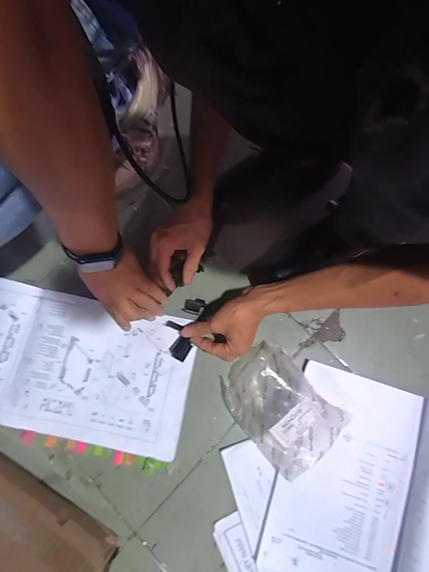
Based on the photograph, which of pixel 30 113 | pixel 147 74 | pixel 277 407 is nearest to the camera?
pixel 30 113

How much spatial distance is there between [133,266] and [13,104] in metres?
0.26

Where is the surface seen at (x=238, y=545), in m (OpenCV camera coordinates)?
(0.033, 0.364, 0.445)

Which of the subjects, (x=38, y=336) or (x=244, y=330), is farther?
(x=38, y=336)

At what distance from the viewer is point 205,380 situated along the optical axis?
51.4 centimetres

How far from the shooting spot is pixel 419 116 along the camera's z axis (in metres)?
0.14

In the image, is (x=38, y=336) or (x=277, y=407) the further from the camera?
(x=38, y=336)

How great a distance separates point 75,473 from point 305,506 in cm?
34.0

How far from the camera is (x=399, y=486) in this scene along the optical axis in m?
0.46

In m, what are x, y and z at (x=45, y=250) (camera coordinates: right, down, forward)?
(-0.299, -0.062, 0.562)

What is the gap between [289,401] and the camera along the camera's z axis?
1.437 feet

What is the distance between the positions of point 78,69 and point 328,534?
592mm

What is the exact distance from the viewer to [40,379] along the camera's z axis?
1.582ft

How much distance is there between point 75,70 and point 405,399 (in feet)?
1.88

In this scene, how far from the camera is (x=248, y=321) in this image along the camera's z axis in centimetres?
43.8

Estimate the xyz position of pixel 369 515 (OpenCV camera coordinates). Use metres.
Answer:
(0.220, 0.325, 0.449)

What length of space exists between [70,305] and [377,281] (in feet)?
1.46

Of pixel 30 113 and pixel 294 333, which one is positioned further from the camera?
pixel 294 333

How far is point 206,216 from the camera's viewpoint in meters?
0.45

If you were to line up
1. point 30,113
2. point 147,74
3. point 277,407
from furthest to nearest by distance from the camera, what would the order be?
point 147,74
point 277,407
point 30,113

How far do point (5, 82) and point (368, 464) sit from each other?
58.6 cm

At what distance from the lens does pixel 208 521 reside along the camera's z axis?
457mm

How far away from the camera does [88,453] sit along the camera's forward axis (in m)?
0.48
